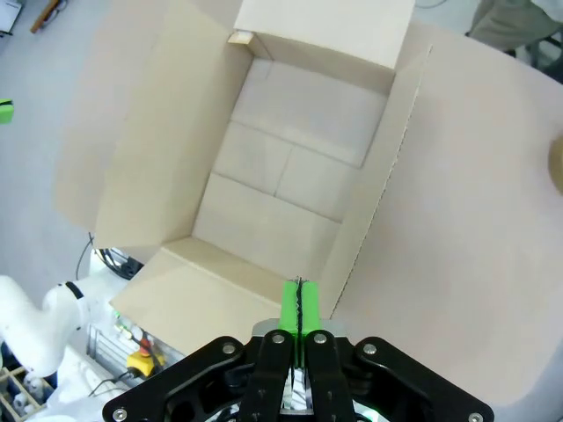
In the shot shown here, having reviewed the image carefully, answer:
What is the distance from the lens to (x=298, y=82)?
49.9 centimetres

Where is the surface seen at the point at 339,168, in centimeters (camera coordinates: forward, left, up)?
(49.4, -9.0, 7.9)

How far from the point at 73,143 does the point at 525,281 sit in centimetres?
99.3

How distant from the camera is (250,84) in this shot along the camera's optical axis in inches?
20.48

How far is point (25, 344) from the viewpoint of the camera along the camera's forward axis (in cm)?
42.5

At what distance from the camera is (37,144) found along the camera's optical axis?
1842 mm

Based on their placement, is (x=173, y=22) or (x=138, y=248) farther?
(x=138, y=248)

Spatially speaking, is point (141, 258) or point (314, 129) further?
point (141, 258)

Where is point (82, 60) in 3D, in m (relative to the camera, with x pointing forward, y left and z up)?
(1.690, 1.380, 1.090)

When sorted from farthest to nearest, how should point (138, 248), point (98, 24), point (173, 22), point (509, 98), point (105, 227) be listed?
1. point (98, 24)
2. point (138, 248)
3. point (509, 98)
4. point (105, 227)
5. point (173, 22)

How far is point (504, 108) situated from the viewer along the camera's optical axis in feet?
1.357

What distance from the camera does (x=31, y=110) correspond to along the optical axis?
1.863 meters

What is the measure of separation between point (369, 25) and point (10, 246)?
3.034 metres

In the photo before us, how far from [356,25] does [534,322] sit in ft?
1.874

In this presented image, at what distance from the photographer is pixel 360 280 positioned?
19.62 inches

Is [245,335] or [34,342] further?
[34,342]

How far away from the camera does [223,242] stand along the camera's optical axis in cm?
55.4

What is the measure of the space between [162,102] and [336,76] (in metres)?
0.273

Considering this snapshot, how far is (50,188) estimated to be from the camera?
1.807 m

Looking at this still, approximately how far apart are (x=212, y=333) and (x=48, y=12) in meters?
3.098

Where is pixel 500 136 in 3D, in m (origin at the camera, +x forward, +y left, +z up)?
(0.421, -0.355, 0.133)

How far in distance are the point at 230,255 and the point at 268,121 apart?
239 mm

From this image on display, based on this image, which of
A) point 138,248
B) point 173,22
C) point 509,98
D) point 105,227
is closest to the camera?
point 173,22
